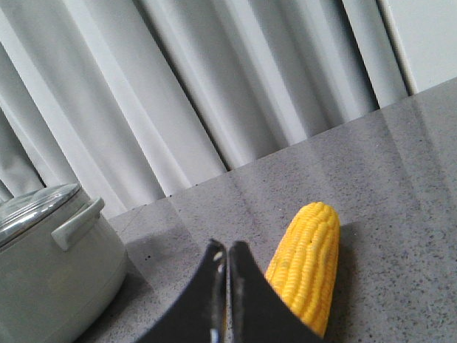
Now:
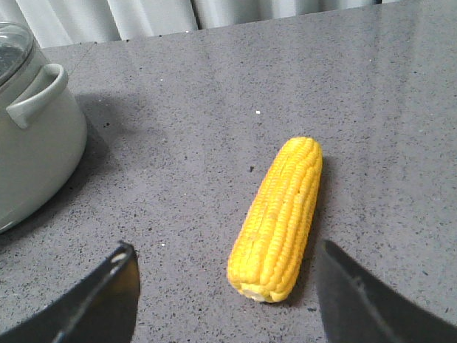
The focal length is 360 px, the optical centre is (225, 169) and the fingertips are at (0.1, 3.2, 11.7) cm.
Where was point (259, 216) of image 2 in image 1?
[273, 269]
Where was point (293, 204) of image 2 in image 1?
[306, 252]
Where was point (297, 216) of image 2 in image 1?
[312, 262]
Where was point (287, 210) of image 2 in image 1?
[299, 257]
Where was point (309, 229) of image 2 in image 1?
[332, 277]
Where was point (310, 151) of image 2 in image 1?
[320, 211]
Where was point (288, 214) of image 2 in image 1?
[301, 260]
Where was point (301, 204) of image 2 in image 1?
[315, 251]
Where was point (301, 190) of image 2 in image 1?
[314, 240]
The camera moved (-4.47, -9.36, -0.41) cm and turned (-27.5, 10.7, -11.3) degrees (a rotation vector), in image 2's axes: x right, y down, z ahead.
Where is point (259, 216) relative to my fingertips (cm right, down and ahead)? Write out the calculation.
In image 1: (273, 269)
Lens distortion: small
With the camera's turn undone = (273, 269) rotated by (27.5, -10.7, 11.3) degrees = (201, 94)
Parallax in y = 94 − 216 = -122 px
Pixels from centre = 94 − 169 = -75 px
Depth = (focal length × move down − pixels from centre × move ahead) / parallax = (360 × (-9.36) − (-75) × (-0.41)) / (-122) = (-3369.6 − 30.75) / (-122) = -3400.35 / (-122) = 27.9 cm
Right of the camera = (x − centre x) × depth / focal length = (259 − 225) × 27.9 / 360 = 2.6 cm
Down from the camera = (y − centre y) × depth / focal length = (216 − 169) × 27.9 / 360 = 3.6 cm
From the fingertips = (right, down, depth) − fingertips = (2.6, 3.6, 27.9) − (0.1, 3.2, 11.7) = (2.5, 0.4, 16.2) cm
Between the fingers? no
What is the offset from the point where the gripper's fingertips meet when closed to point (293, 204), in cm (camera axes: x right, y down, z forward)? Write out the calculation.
In image 1: (306, 252)
Lens distortion: small
With the camera's turn undone = (306, 252) rotated by (27.5, -10.7, 11.3) degrees = (236, 84)
Parallax in y = 84 − 204 = -120 px
Pixels from centre = 84 − 169 = -85 px
Depth = (focal length × move down − pixels from centre × move ahead) / parallax = (360 × (-9.36) − (-85) × (-0.41)) / (-120) = (-3369.6 − 34.85) / (-120) = -3404.45 / (-120) = 28.4 cm
Right of the camera = (x − centre x) × depth / focal length = (293 − 225) × 28.4 / 360 = 5.4 cm
Down from the camera = (y − centre y) × depth / focal length = (204 − 169) × 28.4 / 360 = 2.8 cm
From the fingertips = (right, down, depth) − fingertips = (5.4, 2.8, 28.4) − (0.1, 3.2, 11.7) = (5.3, -0.4, 16.7) cm
Between the fingers? no
